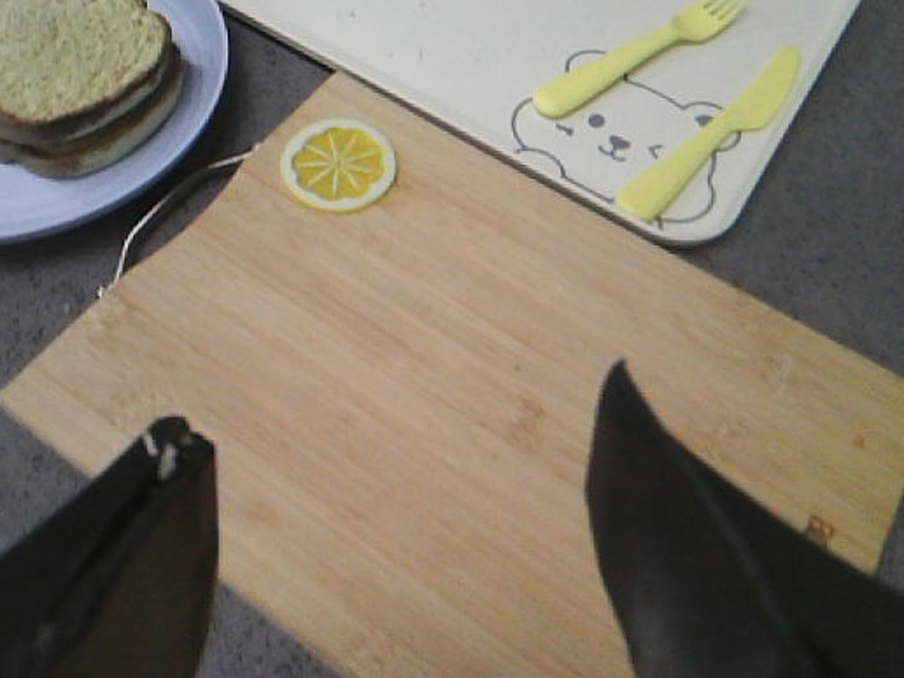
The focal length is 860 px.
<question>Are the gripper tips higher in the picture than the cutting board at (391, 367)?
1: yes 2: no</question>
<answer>2</answer>
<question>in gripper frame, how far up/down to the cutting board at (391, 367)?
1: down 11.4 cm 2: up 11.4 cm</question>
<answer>1</answer>
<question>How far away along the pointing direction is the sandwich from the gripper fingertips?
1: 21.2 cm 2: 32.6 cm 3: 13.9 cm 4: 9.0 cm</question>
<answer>2</answer>
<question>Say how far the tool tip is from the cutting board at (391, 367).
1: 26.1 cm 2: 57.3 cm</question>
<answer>1</answer>
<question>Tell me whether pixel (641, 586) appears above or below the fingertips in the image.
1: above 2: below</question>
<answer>2</answer>
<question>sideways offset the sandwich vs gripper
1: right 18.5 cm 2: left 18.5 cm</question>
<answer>2</answer>
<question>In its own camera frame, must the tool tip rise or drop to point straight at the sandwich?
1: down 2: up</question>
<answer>2</answer>
